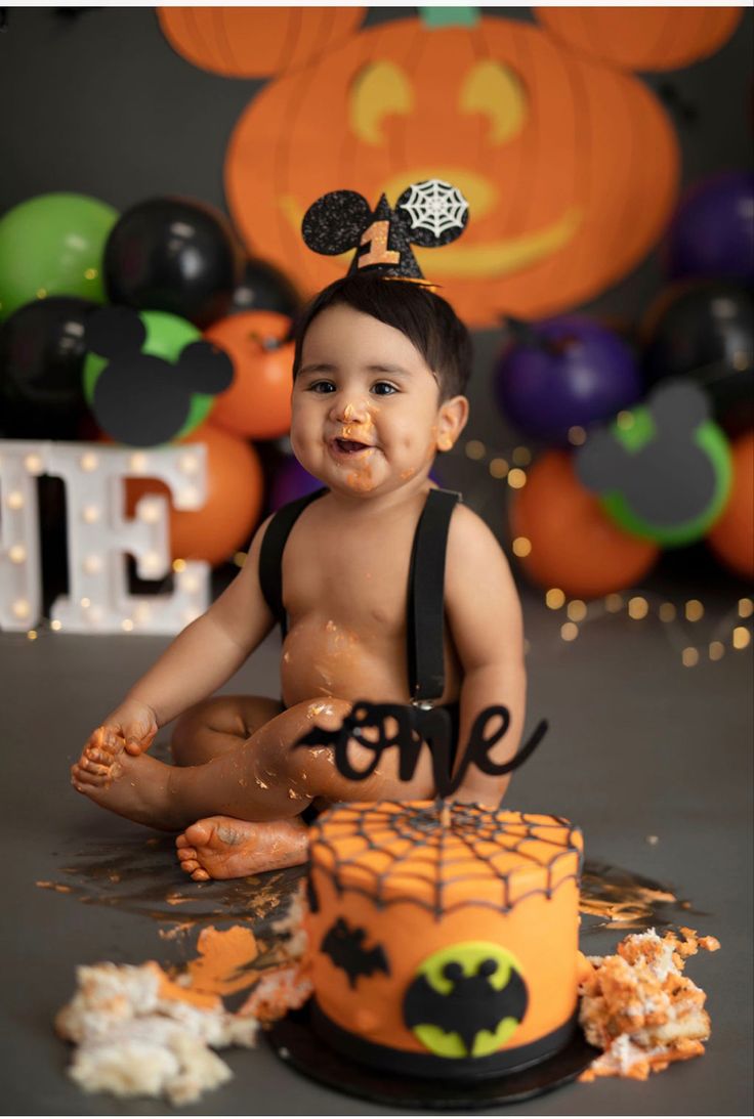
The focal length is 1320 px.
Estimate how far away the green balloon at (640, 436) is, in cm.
241.6
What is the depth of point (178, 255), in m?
2.30
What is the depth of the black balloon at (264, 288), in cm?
252.1
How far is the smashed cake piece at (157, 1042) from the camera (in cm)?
101.1
